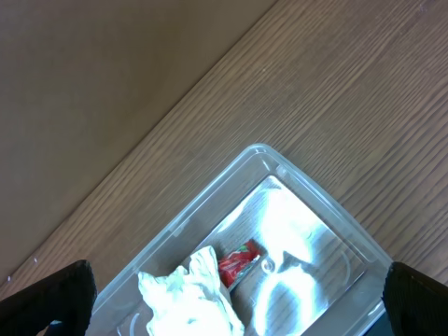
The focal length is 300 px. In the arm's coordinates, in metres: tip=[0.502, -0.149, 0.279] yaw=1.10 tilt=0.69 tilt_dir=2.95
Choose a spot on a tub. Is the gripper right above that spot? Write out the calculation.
Tub: at (316, 202)
Going straight down, the gripper lands at: (291, 247)
Offset right in the picture ≈ 0.032 m
Offset up in the picture ≈ 0.053 m
Picture right, in the arm's axes = (cos(yaw), sin(yaw)) = (cos(1.10), sin(1.10)) = (0.454, 0.891)
Picture up, in the arm's axes = (-sin(yaw), cos(yaw)) = (-0.891, 0.454)
Move = offset right × picture right + offset up × picture up = 0.032 × (0.454, 0.891) + 0.053 × (-0.891, 0.454) = (-0.033, 0.053) m
Target = tip + move = (0.502, -0.149) + (-0.033, 0.053) = (0.469, -0.096) m
Distance to move = √((-0.033)² + 0.053²) = 0.062 m
Lined up (within 0.02 m)? 0.062 ≥ 0.02, so no
